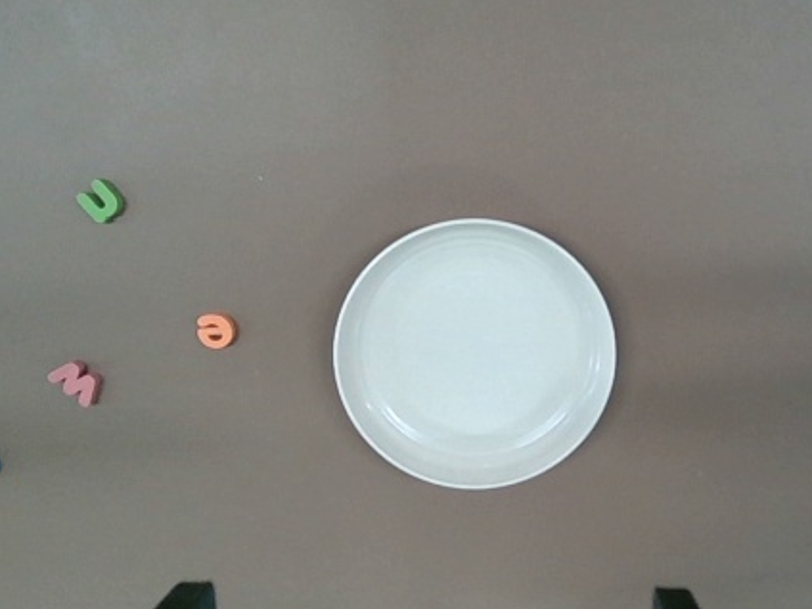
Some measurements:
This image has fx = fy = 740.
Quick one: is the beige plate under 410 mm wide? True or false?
true
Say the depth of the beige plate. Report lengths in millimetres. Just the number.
541
